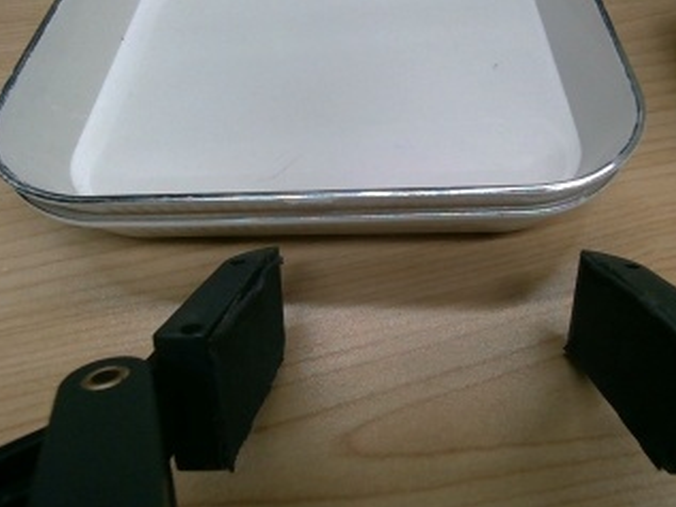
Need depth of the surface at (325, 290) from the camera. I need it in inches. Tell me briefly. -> The camera is 4.4 in from the surface at (325, 290).
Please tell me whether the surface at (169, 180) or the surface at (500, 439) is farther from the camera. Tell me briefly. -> The surface at (169, 180), it's more distant.
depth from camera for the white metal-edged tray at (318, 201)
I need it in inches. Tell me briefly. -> Roughly 3.6 in.
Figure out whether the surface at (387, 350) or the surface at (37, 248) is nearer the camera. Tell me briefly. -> I'd say the surface at (387, 350).
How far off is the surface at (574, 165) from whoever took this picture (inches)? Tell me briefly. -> The surface at (574, 165) sits about 4.7 in away.
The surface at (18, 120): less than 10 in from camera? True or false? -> True
